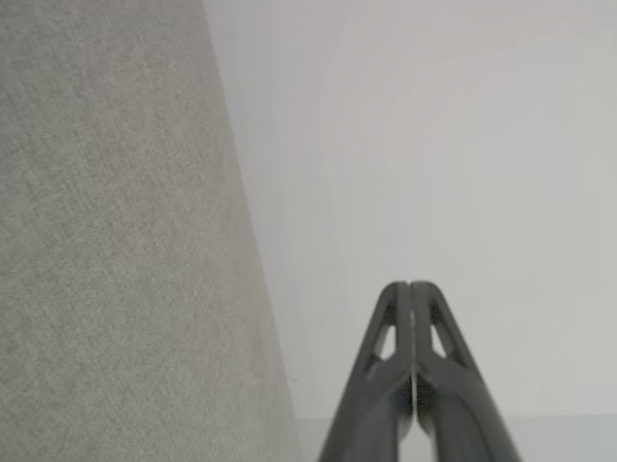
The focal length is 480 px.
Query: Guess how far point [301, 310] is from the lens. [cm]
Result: about 74.1 centimetres
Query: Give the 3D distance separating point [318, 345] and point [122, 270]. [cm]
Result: about 55.9 centimetres
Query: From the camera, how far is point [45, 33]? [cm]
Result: about 20.9 centimetres
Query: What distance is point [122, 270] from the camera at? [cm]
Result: about 25.3 centimetres
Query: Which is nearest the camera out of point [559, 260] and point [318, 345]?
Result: point [559, 260]
